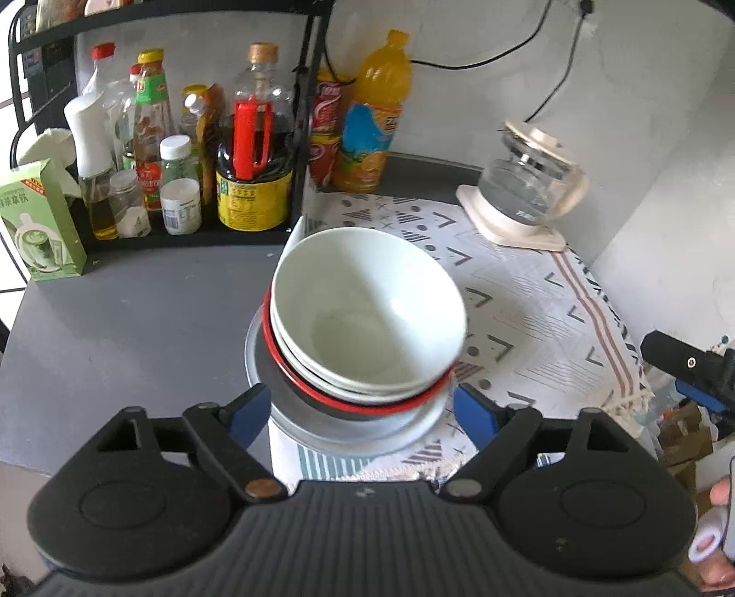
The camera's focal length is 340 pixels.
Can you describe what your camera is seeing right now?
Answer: I see a stack of bowls on a counter partly covered by a patterned cloth, with bottles and jars on a black rack behind it and black gripper parts in the foreground.
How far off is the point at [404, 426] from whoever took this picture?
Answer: 0.300 meters.
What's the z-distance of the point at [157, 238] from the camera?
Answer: 0.398 meters.
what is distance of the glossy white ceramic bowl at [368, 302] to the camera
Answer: 0.334 meters.
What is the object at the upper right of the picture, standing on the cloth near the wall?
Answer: It is a clear glass pot with a cream-coloured lid, handle and base.
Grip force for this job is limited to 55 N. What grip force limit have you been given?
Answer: 55 N.
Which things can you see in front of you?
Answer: I can see stacked bowls, a patterned cloth, a glass pot, a black rack, bottles, jars, red cans and a green box.
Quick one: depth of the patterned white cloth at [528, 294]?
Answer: 0.522 meters.
